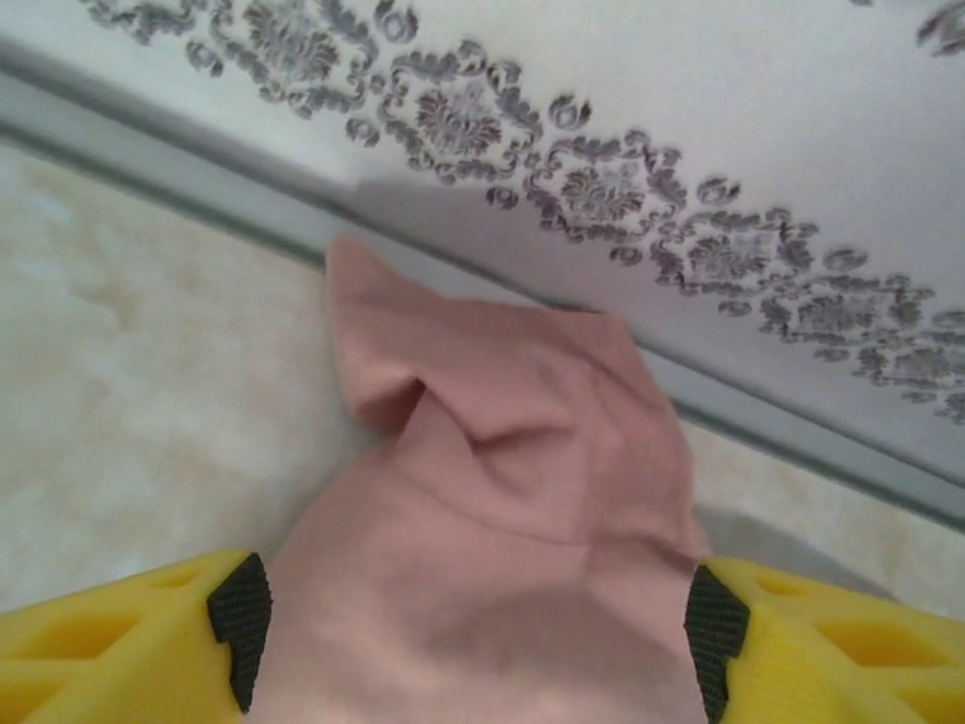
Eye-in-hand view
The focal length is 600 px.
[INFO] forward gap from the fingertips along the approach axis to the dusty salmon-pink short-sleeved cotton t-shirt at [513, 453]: 0.13 meters
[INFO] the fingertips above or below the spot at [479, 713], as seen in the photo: above
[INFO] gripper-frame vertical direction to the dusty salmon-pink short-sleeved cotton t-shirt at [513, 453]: down
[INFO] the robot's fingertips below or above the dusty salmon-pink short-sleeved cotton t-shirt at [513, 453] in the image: below
